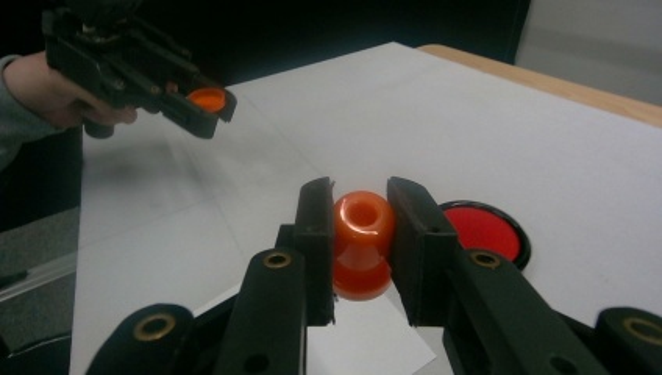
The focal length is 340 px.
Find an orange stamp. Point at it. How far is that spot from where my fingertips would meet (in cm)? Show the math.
Where the fingertips would meet: at (357, 207), depth ≈ 11.2 cm
Orange stamp: at (363, 235), depth ≈ 8.2 cm
Ahead = object depth - fingertip depth = 8.2 - 11.2 = -3.0 cm
Right of the fingertips ≈ -0.1 cm
Down from the fingertips ≈ 0.5 cm
Total distance = √(ahead² + right² + down²) = √((-3.0)² + (-0.1)² + 0.5²) = 3.0 cm
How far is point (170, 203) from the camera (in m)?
0.29
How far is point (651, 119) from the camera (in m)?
0.37
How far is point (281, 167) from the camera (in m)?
0.32
